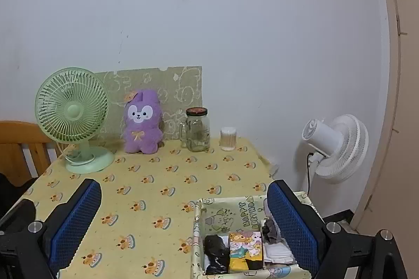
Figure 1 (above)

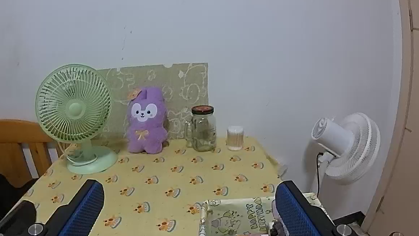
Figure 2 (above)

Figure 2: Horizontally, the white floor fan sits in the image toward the right.
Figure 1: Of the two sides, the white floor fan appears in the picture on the right.
